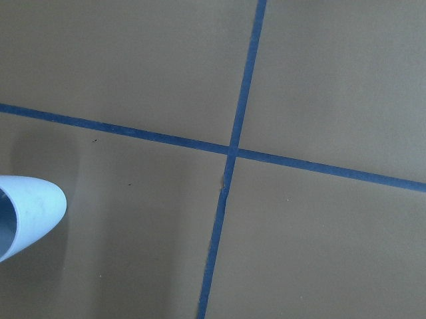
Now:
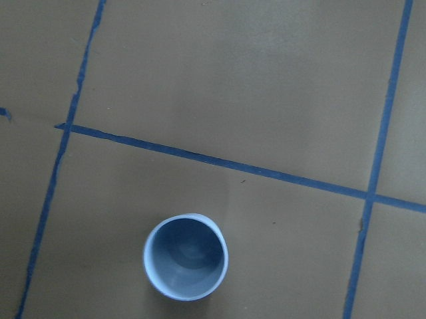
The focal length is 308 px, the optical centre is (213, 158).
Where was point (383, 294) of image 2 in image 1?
[246, 254]
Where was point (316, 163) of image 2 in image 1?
[173, 117]
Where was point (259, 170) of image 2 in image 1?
[112, 127]
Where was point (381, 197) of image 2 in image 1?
[243, 151]
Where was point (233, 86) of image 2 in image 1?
[79, 34]
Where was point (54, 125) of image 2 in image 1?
out of view
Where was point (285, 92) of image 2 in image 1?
[138, 38]
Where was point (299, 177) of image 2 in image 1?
[156, 133]
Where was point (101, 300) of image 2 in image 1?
out of view
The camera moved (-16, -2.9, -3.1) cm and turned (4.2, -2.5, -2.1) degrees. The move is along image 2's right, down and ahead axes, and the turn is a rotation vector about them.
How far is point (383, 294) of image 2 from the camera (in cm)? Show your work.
Match in image 1: (246, 254)
Lens distortion: small
Without the rotation = (246, 254) rotated by (-4.2, 2.5, 2.1) degrees = (257, 281)
Disparity in x = 257 − 383 = -126 px
Pixels from centre = 257 − 213 = 44 px
Depth = (focal length × move right − pixels from centre × move ahead) ÷ disparity = (308 × (-16) − 44 × (-3.1)) ÷ (-126) = (-4928 − (-136.4)) ÷ (-126) = -4791.6 ÷ (-126) = 38.0 cm
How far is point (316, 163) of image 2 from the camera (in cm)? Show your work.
Match in image 1: (173, 117)
Lens distortion: small
Without the rotation = (173, 117) rotated by (-4.2, 2.5, 2.1) degrees = (188, 139)
Disparity in x = 188 − 316 = -128 px
Pixels from centre = 188 − 213 = -25 px
Depth = (focal length × move right − pixels from centre × move ahead) ÷ disparity = (308 × (-16) − (-25) × (-3.1)) ÷ (-128) = (-4928 − 77.5) ÷ (-128) = -5005.5 ÷ (-128) = 39.1 cm
